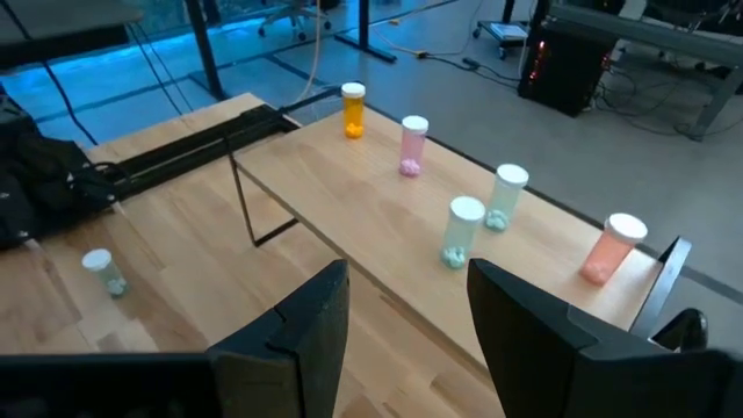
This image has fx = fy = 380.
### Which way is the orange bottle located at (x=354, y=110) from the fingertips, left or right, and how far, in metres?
0.041 m to the left

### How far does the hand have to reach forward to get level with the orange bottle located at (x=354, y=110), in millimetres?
about 362 mm

